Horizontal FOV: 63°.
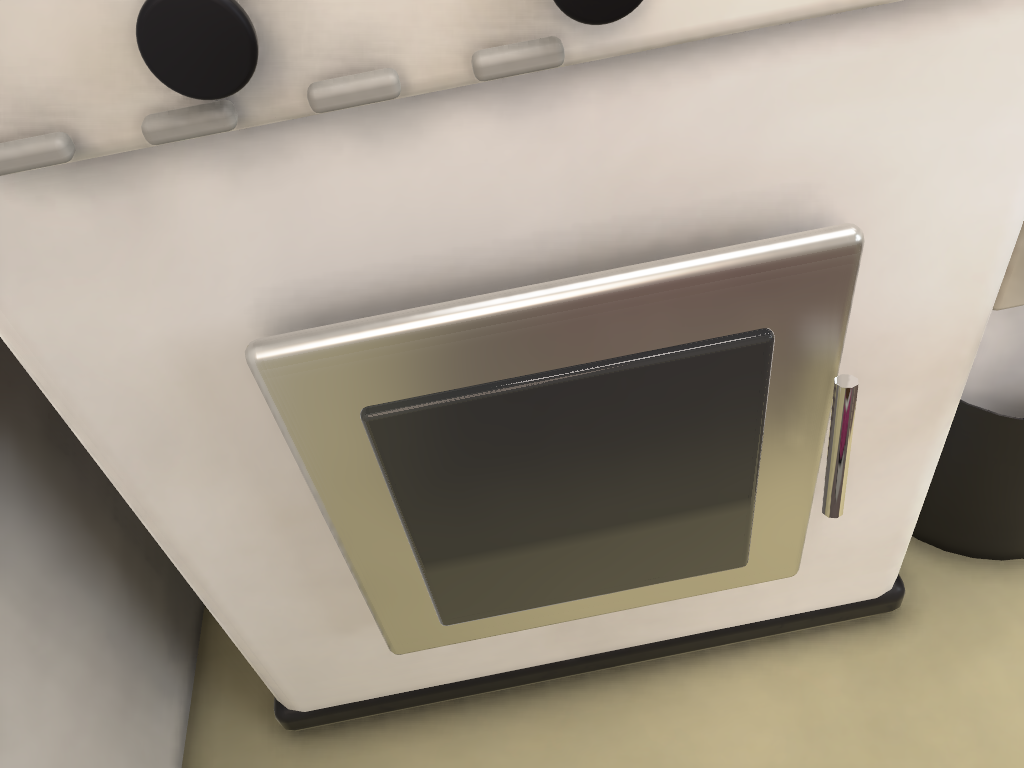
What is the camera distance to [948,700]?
1.018 meters

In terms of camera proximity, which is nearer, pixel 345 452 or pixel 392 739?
pixel 345 452

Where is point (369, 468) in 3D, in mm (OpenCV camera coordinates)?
(-113, 67, 659)

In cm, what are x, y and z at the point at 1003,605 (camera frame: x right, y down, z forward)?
(64.7, 29.2, 109.3)

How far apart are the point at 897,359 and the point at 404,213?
473mm

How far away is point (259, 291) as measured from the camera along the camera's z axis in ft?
2.001

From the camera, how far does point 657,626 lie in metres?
1.039

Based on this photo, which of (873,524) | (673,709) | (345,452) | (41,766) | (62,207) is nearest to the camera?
(62,207)

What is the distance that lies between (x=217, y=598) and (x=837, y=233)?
0.693 metres

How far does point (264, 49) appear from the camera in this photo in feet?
1.472

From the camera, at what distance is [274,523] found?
0.795 m

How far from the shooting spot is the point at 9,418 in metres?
0.865

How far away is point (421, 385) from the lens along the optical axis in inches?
23.80

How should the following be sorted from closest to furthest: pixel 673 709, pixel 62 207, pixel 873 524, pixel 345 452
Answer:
pixel 62 207, pixel 345 452, pixel 873 524, pixel 673 709

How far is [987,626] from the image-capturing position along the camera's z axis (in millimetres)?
1076

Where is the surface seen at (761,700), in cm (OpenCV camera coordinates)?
(31.5, 40.0, 104.8)

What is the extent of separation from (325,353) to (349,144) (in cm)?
14.0

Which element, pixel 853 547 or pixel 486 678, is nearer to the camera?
pixel 853 547

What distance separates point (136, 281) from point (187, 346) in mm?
66

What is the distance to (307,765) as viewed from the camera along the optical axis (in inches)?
42.01

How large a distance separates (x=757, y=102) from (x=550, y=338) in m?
0.212

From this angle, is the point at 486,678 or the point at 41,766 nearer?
the point at 41,766

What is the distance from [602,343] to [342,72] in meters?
0.256
